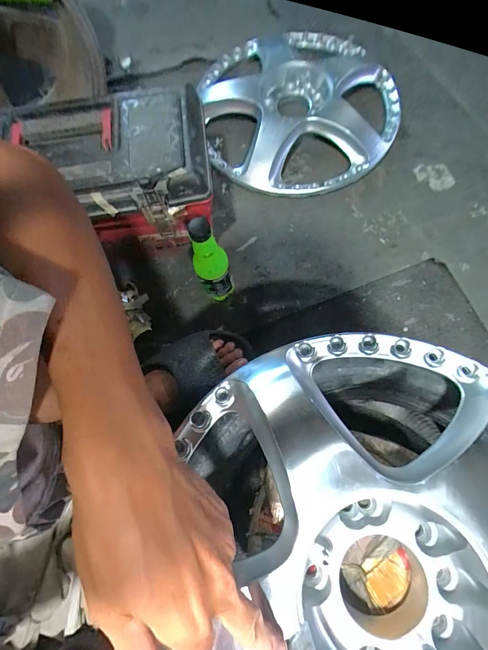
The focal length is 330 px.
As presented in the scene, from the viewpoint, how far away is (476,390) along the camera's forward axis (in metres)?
0.319

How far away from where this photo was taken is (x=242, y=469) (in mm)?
404

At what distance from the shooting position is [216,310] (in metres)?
0.623

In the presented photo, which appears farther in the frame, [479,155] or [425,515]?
[479,155]

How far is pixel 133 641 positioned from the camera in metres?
0.181

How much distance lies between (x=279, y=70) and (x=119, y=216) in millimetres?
480

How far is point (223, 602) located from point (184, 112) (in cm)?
56.4

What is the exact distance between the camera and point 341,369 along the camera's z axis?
1.366ft

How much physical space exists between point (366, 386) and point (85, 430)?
342mm

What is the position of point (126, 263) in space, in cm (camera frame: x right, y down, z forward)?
(-22.6, -11.8, 63.9)

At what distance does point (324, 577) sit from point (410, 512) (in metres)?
0.102

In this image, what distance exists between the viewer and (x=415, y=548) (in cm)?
29.2

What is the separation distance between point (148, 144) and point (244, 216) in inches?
9.23

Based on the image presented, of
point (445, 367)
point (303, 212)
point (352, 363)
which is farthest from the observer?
point (303, 212)

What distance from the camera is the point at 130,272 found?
0.643 m

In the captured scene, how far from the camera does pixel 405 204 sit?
66.3 centimetres

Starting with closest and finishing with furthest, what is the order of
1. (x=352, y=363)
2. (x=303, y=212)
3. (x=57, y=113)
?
(x=352, y=363) → (x=57, y=113) → (x=303, y=212)

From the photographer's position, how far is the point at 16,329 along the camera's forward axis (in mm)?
142

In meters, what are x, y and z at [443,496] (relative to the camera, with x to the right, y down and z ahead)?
(0.160, 0.137, 0.268)

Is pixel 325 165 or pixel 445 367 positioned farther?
pixel 325 165

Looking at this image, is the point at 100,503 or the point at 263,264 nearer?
the point at 100,503

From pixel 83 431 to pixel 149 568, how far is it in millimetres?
74

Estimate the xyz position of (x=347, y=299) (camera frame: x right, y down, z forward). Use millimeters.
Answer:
(189, -46, 608)
